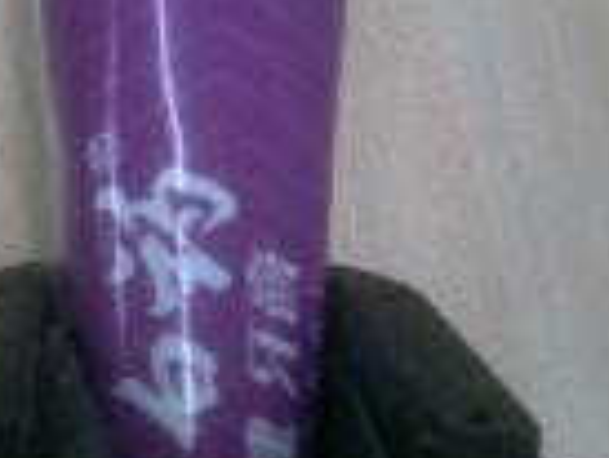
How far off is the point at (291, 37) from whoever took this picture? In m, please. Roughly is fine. 0.08 m
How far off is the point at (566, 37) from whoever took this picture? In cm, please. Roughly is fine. 13 cm
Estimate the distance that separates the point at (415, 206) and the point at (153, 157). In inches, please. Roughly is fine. 2 in
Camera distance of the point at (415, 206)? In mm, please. 122 mm
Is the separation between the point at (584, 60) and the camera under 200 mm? Yes
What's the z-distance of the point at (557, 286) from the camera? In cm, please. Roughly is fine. 13 cm
